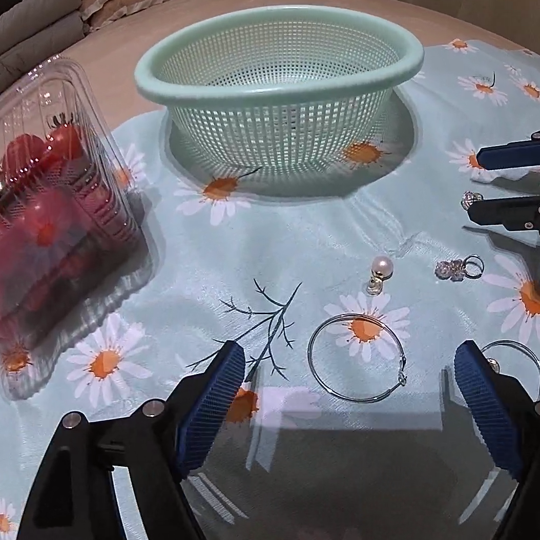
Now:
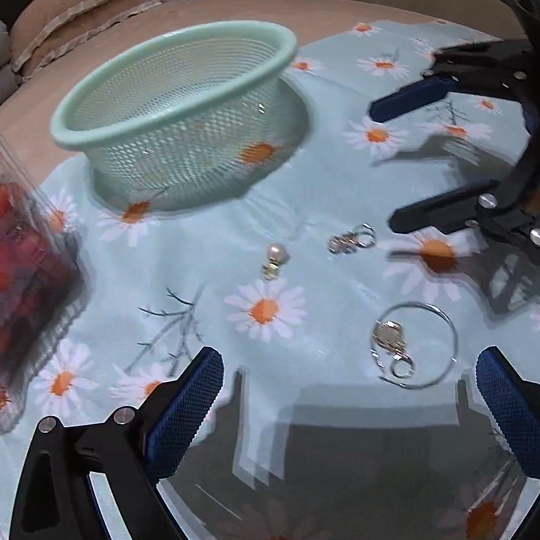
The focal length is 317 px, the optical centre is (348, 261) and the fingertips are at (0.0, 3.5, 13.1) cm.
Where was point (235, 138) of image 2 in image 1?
[339, 132]
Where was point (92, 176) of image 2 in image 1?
[169, 138]
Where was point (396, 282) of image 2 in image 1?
[497, 318]
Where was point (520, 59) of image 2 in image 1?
out of view
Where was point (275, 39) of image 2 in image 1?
[399, 43]
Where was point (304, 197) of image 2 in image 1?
[411, 212]
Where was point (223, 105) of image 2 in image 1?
[337, 97]
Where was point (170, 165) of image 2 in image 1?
[264, 145]
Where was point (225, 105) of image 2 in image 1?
[339, 97]
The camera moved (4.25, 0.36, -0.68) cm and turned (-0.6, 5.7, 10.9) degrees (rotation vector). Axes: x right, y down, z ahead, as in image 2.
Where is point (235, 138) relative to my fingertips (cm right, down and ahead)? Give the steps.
Match in image 1: (339, 132)
Lens distortion: too large to triangulate
Depth ≈ 19.6 cm
Right of the camera ≈ -7.7 cm
Down from the camera ≈ -8.4 cm
Offset = (right, down, depth) - fingertips = (-7.7, -8.4, 19.6) - (0.0, 3.5, 13.1) = (-7.7, -11.9, 6.5) cm
Is that point where the fingertips would close? no
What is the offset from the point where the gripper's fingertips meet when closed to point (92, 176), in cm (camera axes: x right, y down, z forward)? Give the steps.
Match in image 1: (169, 138)
Lens distortion: too large to triangulate
Depth ≈ 19.8 cm
Right of the camera ≈ -21.9 cm
Down from the camera ≈ -7.2 cm
Offset = (right, down, depth) - fingertips = (-21.9, -7.2, 19.8) - (0.0, 3.5, 13.1) = (-21.9, -10.7, 6.7) cm
Is that point where the fingertips would close? no
